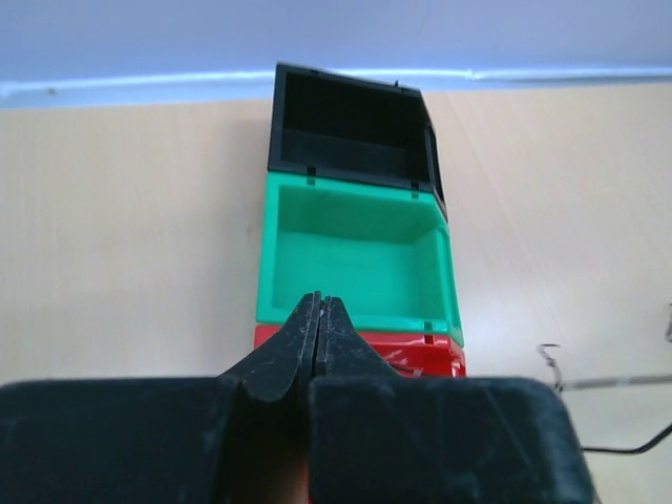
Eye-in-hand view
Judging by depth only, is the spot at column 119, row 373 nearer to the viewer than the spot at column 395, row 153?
yes
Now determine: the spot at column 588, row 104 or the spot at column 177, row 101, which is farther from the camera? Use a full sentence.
Out of the spot at column 588, row 104 and the spot at column 177, row 101, the one further from the camera is the spot at column 588, row 104.
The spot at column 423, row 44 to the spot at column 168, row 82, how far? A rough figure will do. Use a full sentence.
Measured point to point, the spot at column 423, row 44 and the spot at column 168, row 82 are 30 cm apart.
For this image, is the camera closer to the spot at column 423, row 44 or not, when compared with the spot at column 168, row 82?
no
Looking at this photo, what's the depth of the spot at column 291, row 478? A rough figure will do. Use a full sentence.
The range from the camera to the spot at column 291, row 478 is 7 cm.
